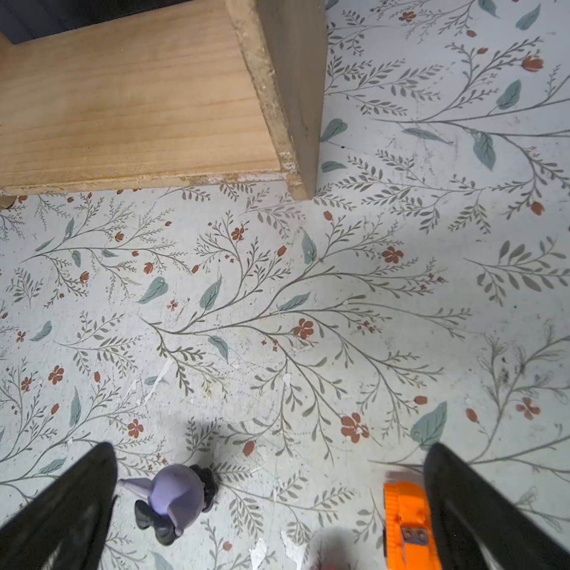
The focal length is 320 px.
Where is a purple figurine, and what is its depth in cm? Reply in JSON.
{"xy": [181, 489], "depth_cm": 20.0}
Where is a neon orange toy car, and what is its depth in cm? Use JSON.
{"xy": [409, 527], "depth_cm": 18.2}
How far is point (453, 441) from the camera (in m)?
0.209
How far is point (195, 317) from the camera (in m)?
0.288
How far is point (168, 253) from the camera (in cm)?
31.8
